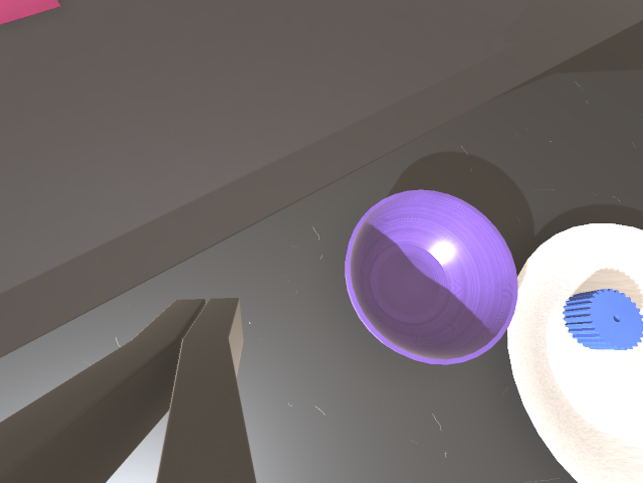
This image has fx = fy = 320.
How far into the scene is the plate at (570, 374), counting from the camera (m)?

0.25

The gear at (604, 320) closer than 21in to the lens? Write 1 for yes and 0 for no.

1

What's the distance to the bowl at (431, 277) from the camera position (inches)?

10

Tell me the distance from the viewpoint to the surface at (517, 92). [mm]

336

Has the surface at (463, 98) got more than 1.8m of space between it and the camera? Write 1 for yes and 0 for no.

0

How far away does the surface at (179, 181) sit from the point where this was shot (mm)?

1048

